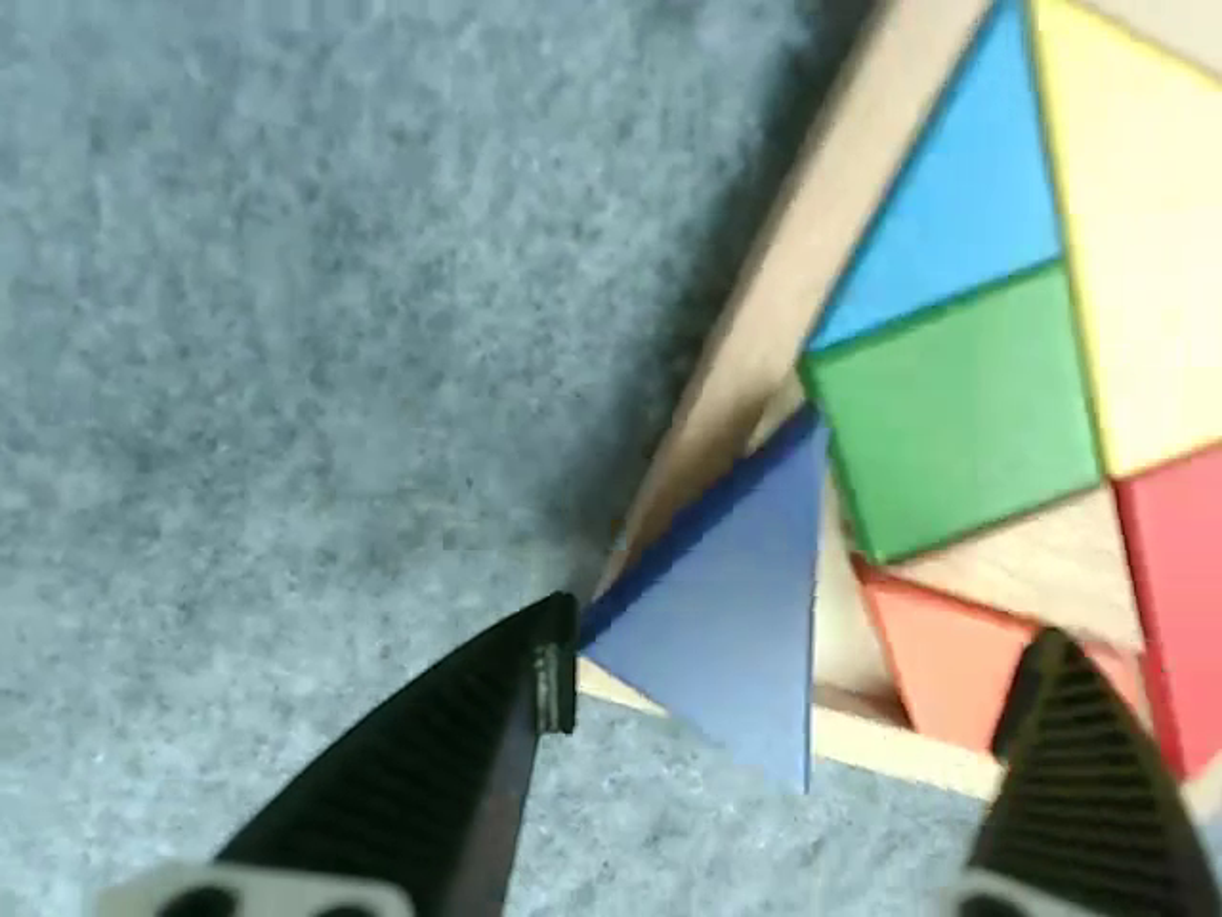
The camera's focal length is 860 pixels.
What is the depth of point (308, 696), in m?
0.142
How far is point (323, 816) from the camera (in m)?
0.082
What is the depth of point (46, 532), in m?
0.127
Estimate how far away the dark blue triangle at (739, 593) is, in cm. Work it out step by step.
True span ~ 2.9 cm
Endpoints: (609, 586), (813, 598)
Span in pixels = sqrt((813 - 609)**2 + (598 - 586)**2) = 204 px
Depth = focal length * true span / span in pixels = 860 * 2.9 / 204 = 12.2 cm
